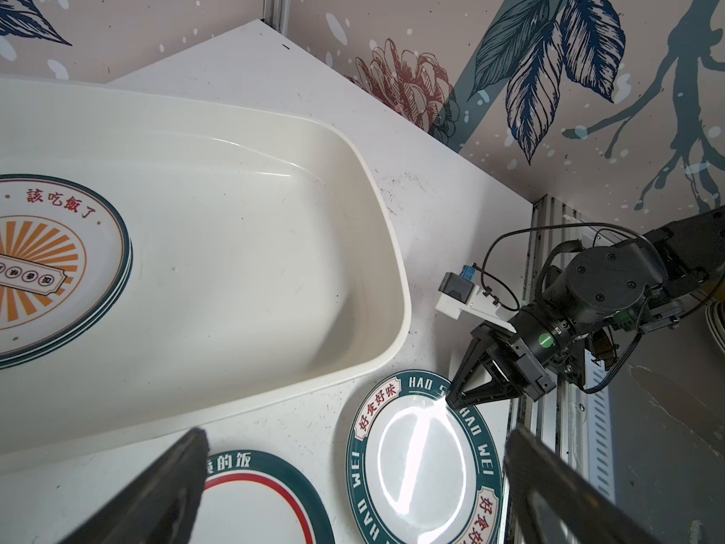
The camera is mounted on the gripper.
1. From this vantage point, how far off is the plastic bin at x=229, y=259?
14.4 inches.
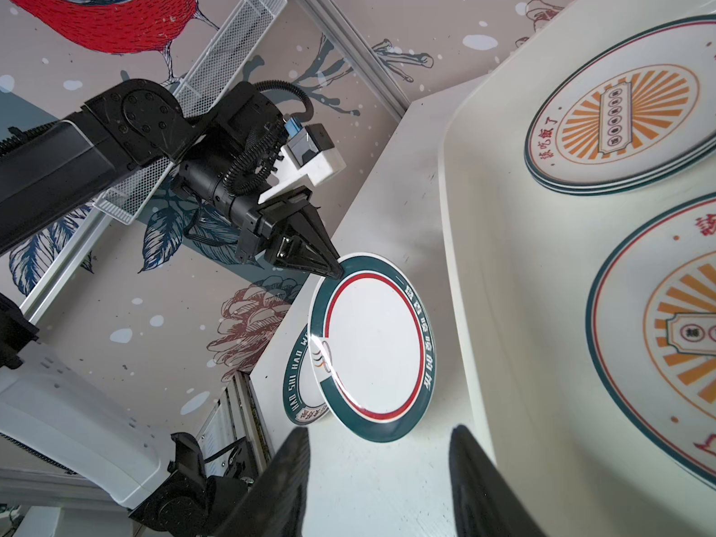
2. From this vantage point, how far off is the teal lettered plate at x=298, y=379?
20.2 inches.
